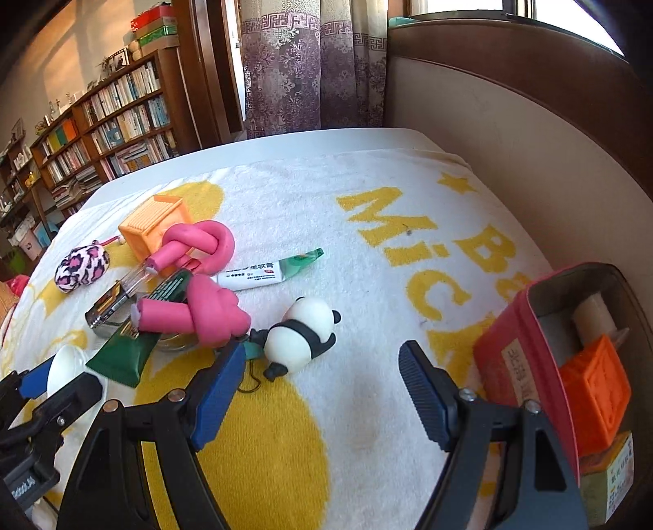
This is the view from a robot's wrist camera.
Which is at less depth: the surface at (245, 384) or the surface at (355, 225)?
The surface at (245, 384).
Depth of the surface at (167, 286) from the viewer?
~0.136 m.
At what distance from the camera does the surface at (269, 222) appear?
~0.231 m.
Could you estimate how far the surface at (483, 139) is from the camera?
~0.292 m.
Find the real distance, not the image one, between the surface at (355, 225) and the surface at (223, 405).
~0.181 m.
